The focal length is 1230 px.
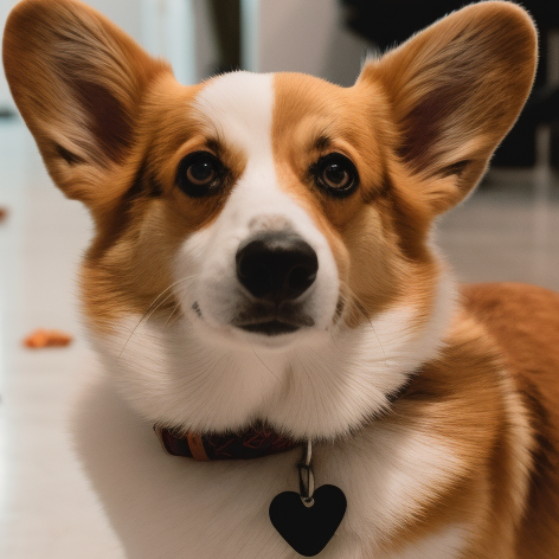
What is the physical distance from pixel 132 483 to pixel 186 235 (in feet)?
0.73

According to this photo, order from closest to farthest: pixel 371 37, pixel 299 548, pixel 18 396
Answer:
pixel 299 548
pixel 18 396
pixel 371 37

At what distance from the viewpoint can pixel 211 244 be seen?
991 millimetres

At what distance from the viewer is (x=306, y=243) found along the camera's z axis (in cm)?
95

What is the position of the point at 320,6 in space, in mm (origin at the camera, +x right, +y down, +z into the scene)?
(239, -1580, 7217)

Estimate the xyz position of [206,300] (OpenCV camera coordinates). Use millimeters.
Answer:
(-57, 17, 970)

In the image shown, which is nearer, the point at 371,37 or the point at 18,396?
the point at 18,396

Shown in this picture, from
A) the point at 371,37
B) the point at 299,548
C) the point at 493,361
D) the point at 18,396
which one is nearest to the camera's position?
the point at 299,548

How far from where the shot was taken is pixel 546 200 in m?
5.54

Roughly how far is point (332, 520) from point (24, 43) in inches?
20.5

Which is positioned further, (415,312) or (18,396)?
(18,396)

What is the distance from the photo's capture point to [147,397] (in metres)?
1.08

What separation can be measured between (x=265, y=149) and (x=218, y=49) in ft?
26.3

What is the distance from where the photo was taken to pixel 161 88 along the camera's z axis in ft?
3.83

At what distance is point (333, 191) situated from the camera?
1.08 metres

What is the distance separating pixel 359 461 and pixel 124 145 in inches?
14.8

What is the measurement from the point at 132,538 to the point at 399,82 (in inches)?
19.5

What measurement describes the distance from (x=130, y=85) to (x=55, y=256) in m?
2.84

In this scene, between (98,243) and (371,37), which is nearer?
(98,243)

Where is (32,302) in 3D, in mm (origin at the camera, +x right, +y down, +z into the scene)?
(-633, 60, 3178)

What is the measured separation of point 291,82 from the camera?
3.63ft

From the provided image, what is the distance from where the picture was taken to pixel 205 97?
1.10 m

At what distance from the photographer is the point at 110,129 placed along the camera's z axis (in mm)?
1190
